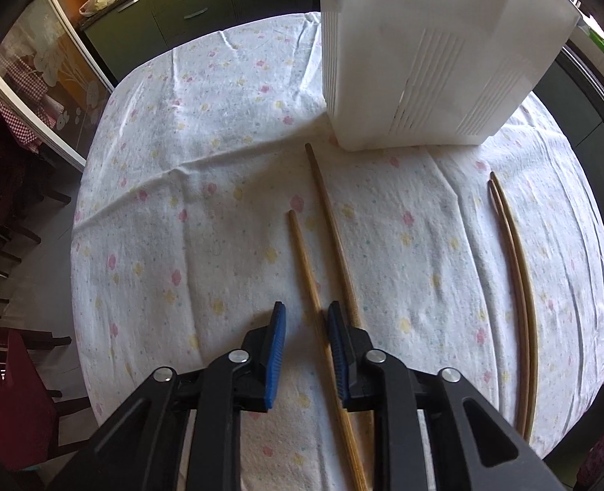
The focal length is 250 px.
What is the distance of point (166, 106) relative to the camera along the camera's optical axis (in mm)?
183

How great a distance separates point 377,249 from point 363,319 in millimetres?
40

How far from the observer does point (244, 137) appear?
162 millimetres

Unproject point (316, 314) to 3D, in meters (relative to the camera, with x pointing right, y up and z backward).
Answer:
(0.008, -0.036, -0.128)

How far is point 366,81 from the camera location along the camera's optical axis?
0.095m

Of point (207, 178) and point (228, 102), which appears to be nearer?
point (207, 178)

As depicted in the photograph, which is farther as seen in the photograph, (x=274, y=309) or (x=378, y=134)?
(x=378, y=134)

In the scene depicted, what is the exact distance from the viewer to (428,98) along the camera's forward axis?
105 mm

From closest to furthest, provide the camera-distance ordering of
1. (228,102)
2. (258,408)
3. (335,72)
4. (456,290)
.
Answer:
1. (258,408)
2. (335,72)
3. (456,290)
4. (228,102)

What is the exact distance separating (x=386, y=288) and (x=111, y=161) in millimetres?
254

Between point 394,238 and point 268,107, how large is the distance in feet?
0.441

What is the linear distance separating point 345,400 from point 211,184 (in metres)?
0.145

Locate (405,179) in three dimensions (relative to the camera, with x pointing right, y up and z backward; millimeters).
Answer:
(67, 43, -147)

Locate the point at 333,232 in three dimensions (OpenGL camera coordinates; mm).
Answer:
(18, 7, -137)

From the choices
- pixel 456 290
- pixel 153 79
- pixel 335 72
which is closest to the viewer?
pixel 335 72

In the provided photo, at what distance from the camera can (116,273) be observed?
14.1 centimetres

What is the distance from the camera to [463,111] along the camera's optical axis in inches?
4.44

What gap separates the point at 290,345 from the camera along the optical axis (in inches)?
4.90

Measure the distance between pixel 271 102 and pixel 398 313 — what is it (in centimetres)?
17.6

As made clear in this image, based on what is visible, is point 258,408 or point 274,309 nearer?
point 258,408

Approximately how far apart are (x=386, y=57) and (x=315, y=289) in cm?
12.1

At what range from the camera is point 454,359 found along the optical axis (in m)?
0.116

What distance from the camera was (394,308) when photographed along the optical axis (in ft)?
0.415
